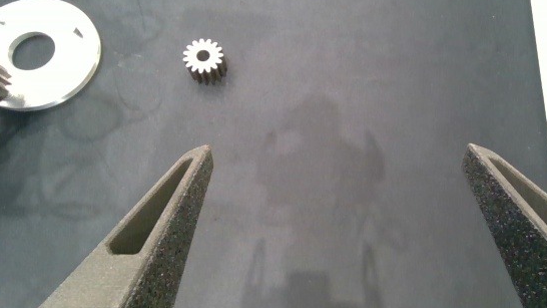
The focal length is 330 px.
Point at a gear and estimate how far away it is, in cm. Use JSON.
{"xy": [204, 58], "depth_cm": 35.5}
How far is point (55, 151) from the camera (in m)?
0.339
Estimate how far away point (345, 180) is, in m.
0.349
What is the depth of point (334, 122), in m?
0.364
